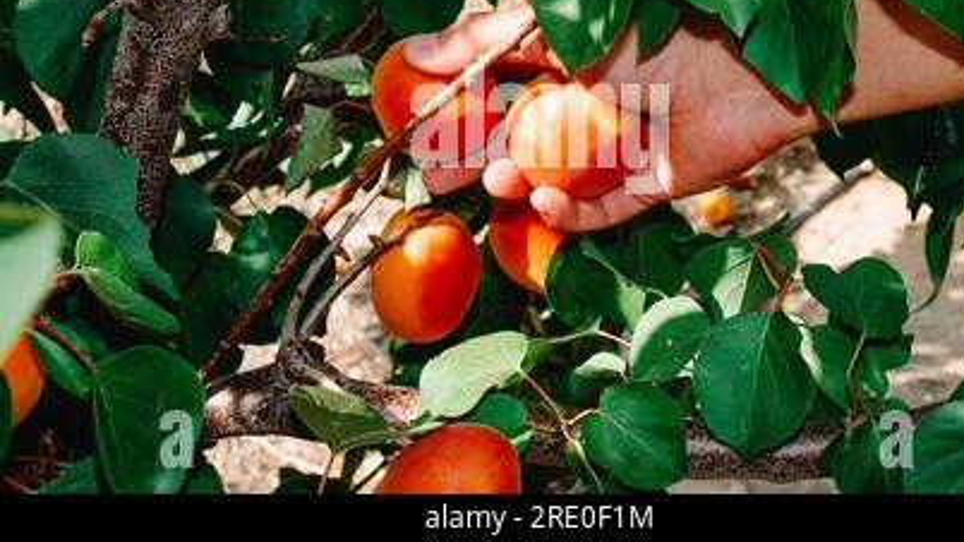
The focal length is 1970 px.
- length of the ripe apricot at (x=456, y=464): 4 centimetres
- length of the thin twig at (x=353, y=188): 19 centimetres
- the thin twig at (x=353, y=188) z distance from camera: 77 centimetres
